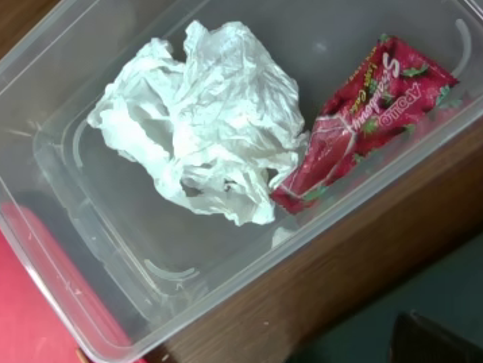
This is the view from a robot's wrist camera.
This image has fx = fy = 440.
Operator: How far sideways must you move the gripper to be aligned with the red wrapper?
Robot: 4.8in to the right
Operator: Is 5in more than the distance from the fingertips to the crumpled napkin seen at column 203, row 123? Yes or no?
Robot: No
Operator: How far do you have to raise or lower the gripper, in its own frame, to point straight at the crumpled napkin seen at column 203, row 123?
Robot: 0.9in down
